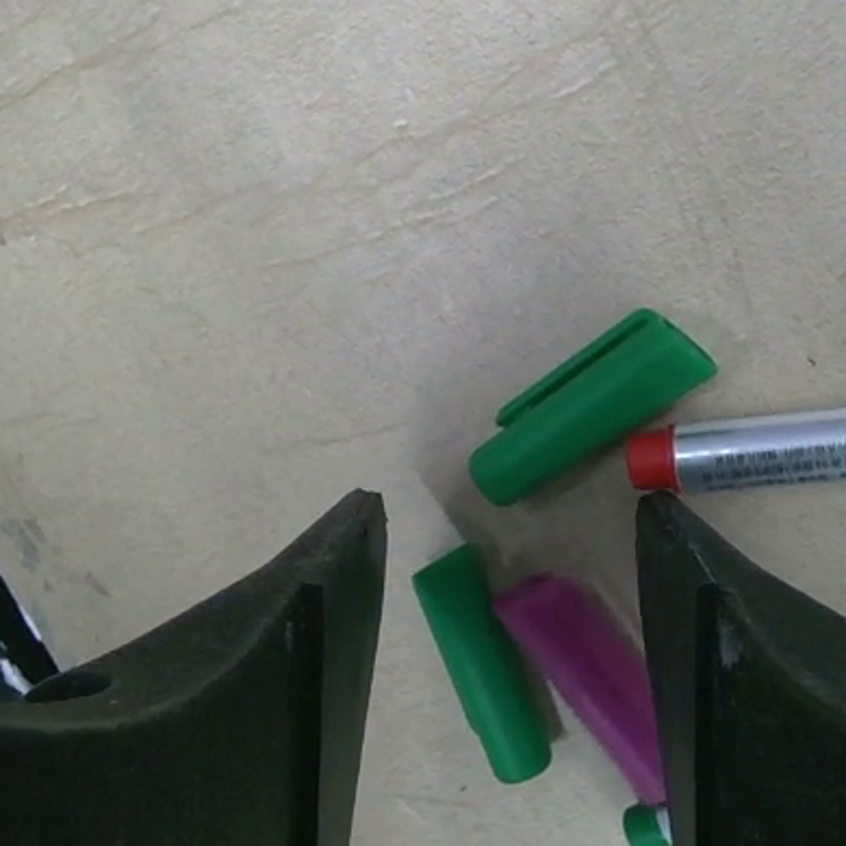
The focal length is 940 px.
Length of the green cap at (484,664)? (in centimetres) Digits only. 4.1
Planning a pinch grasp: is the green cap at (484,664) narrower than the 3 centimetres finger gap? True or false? True
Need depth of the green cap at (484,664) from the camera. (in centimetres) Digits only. 16.0
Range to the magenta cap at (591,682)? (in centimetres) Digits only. 15.3
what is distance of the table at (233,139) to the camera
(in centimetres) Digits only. 16.5
